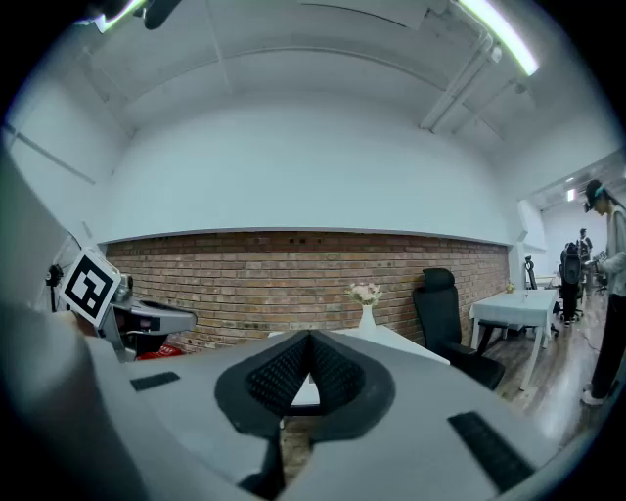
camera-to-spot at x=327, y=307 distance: 0.94 m
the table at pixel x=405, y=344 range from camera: 0.62 m
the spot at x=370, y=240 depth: 1.02 m
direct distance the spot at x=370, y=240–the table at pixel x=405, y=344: 0.70 m
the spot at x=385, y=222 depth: 0.91 m
